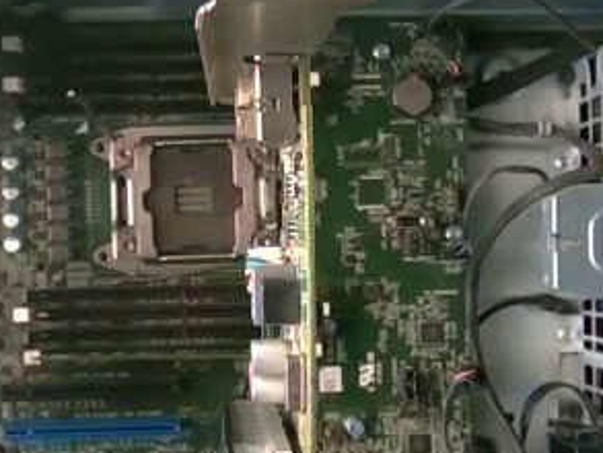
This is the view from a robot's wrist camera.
The gpu @ (285, 396) nearer to the lens than the CPU socket @ (186, 198)? Yes or no? Yes
need distance the green motherboard @ (387, 250) to the CPU socket @ (186, 198) The segment joining the green motherboard @ (387, 250) and the CPU socket @ (186, 198) has a length of 10.8cm.
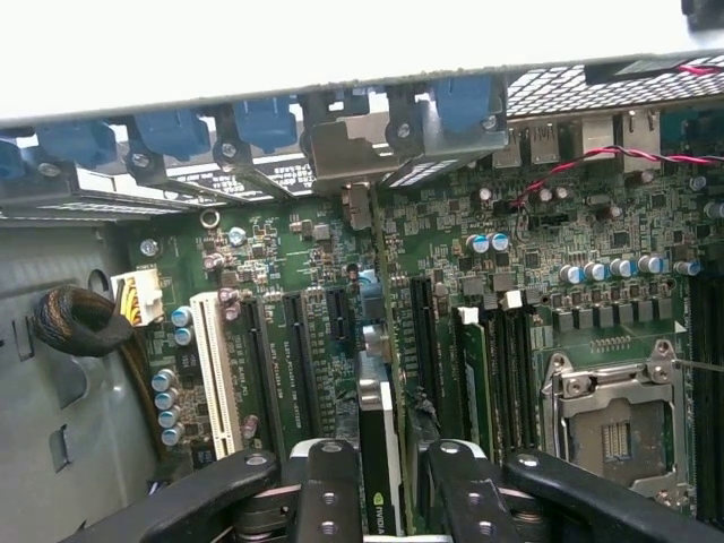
The bare processor socket @ (615, 423) nearer to the lens than the spot at (269, 466)? Yes or no? No
need distance the bare processor socket @ (615, 423) to the spot at (403, 70) The segment joining the bare processor socket @ (615, 423) and the spot at (403, 70) has a length of 23.4cm.
